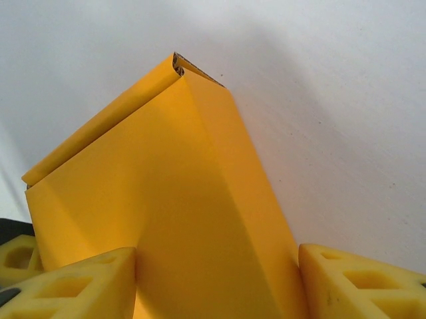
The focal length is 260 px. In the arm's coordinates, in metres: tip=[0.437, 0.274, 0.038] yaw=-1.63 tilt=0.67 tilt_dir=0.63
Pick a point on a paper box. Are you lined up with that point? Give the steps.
Paper box: at (166, 186)
Where the gripper would land, going straight down: (217, 257)
Gap right in the picture ≈ -0.010 m
Gap up in the picture ≈ 0.026 m
Picture right, in the arm's axes = (cos(yaw), sin(yaw)) = (cos(-1.63), sin(-1.63)) = (-0.059, -0.998)
Picture up, in the arm's axes = (-sin(yaw), cos(yaw)) = (0.998, -0.059)
Move = gap right · picture right + gap up · picture up = -0.010 · (-0.059, -0.998) + 0.026 · (0.998, -0.059) = (0.027, 0.008) m
New position = tip + move = (0.437, 0.274) + (0.027, 0.008) = (0.464, 0.282) m
Distance to move = √(0.027² + 0.008²) = 0.028 m
Lined up (within 0.02 m)? 0.028 ≥ 0.02, so no
